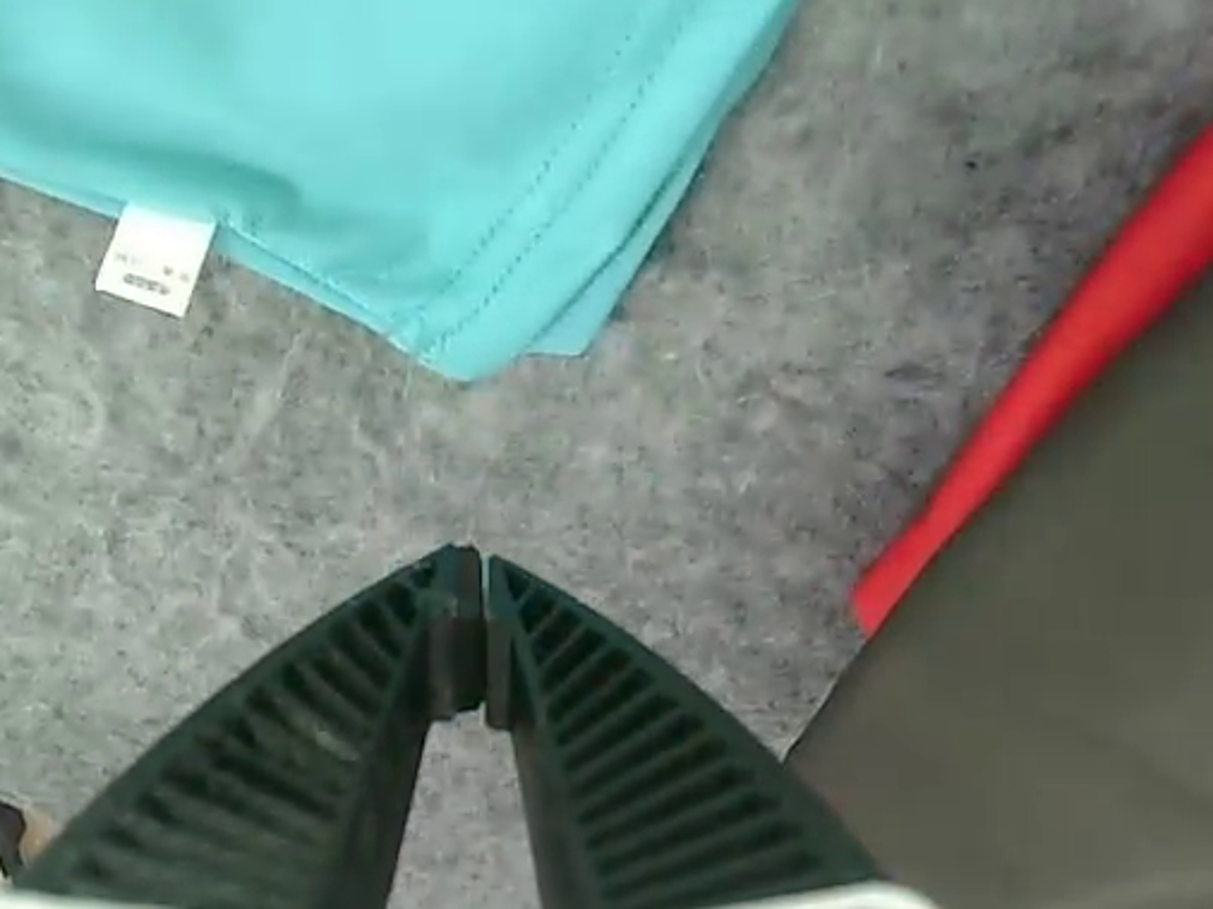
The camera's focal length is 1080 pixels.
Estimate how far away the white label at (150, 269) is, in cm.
19.5
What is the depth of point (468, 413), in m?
0.208
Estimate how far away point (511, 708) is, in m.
0.115
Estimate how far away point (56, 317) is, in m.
0.201
